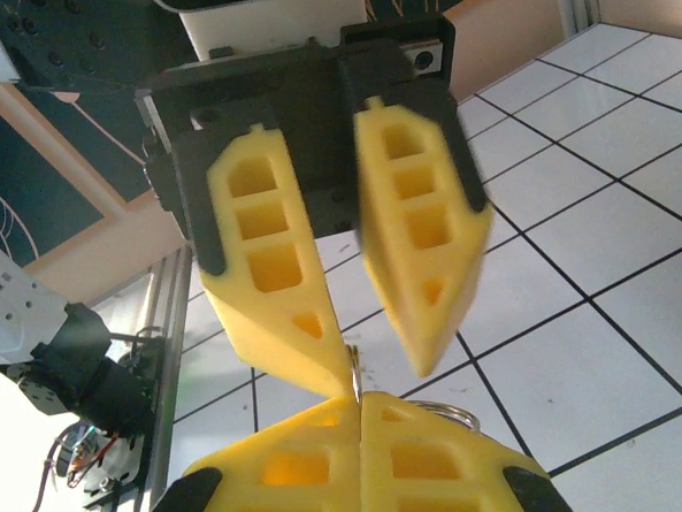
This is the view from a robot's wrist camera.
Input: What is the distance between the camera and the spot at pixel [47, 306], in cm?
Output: 43.1
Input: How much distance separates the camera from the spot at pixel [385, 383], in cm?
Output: 38.1
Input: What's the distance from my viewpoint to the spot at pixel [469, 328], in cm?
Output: 38.0
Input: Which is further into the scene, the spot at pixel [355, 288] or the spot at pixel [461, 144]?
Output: spot at pixel [355, 288]
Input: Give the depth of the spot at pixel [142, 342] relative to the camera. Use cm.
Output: 54.7
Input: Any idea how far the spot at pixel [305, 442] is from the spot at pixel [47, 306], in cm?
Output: 45.1
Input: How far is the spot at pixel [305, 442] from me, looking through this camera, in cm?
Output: 7.1
